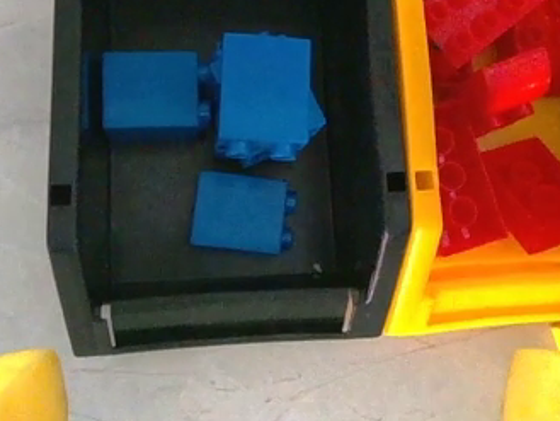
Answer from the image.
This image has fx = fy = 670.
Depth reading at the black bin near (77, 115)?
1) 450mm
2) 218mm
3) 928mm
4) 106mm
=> 2
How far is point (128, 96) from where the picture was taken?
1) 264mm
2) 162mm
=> 1
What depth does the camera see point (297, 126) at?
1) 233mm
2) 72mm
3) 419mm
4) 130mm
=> 1
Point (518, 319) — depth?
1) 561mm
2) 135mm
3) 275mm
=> 3
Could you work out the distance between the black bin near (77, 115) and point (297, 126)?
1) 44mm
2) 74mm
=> 2
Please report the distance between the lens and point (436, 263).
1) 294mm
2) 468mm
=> 1
